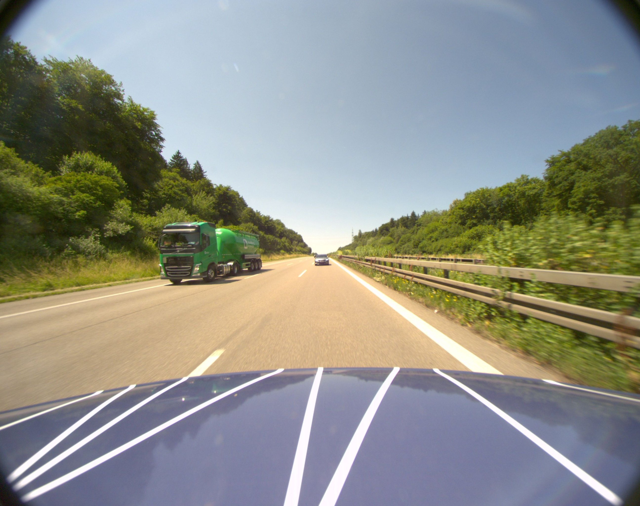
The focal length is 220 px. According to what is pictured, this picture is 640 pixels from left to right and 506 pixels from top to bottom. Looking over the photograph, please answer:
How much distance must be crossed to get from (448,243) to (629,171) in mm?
29392

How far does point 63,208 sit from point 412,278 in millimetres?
25938

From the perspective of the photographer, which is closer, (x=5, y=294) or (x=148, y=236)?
(x=5, y=294)

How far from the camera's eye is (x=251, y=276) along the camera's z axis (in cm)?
1782

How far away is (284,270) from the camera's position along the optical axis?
910 inches

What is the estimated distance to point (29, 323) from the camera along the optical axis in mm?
6293

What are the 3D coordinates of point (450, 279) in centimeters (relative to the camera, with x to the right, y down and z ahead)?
(441, 82, 770)

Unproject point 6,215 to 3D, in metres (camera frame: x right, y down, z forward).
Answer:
(-19.74, -2.52, 14.10)

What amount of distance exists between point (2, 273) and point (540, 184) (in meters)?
75.8

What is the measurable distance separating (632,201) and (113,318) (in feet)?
249

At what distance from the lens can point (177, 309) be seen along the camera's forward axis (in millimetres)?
7437

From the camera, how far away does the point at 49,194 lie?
1646cm

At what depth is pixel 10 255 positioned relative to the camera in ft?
43.9

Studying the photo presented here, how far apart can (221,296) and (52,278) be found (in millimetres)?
11937

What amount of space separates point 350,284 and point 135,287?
42.2ft

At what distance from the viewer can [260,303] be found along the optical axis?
25.4 ft

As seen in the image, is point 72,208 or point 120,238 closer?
point 72,208

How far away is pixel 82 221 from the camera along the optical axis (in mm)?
19067

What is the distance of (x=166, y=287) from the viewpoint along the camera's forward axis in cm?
1306

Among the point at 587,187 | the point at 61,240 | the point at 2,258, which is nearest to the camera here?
the point at 2,258

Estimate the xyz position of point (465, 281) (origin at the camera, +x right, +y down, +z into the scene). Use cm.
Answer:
(455, 82, 710)

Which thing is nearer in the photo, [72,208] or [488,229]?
[72,208]

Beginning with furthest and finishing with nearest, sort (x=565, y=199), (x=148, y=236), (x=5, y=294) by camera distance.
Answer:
(x=565, y=199), (x=148, y=236), (x=5, y=294)
